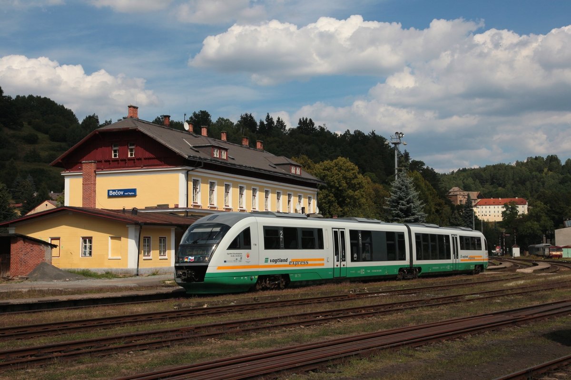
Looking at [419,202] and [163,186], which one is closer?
[163,186]

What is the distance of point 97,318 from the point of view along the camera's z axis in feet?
48.4

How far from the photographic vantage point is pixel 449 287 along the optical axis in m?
25.8

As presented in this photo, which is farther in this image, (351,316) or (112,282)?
(112,282)

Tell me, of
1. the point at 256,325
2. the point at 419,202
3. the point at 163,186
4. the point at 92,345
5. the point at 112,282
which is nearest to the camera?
the point at 92,345

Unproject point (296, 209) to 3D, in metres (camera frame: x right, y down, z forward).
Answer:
(0.97, 1.65, 55.41)

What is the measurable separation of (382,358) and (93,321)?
7.40 meters

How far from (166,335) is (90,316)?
452 centimetres

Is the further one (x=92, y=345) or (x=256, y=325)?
(x=256, y=325)

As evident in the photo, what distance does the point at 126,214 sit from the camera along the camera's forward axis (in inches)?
1465

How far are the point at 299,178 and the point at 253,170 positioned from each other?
26.7ft

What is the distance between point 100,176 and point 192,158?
813 cm

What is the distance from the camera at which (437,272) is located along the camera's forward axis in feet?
107

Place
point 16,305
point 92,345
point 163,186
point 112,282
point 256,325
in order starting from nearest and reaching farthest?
point 92,345, point 256,325, point 16,305, point 112,282, point 163,186

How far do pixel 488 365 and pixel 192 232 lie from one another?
1339 cm

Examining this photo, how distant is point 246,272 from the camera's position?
21.6 metres

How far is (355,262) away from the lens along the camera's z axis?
26.4m

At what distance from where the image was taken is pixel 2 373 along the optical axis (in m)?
9.16

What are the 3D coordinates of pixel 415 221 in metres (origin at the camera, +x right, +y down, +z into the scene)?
(10.80, 2.65, 53.00)

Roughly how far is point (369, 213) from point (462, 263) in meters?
30.9

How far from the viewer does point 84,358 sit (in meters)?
10.1

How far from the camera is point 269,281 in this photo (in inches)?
902

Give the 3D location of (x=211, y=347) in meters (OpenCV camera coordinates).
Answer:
(-1.33, 2.81, 11.38)
